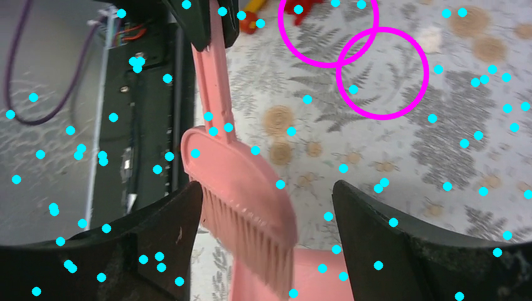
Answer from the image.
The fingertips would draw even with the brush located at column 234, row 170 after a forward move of 16 mm.
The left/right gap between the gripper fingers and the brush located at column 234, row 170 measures 19 mm to the left.
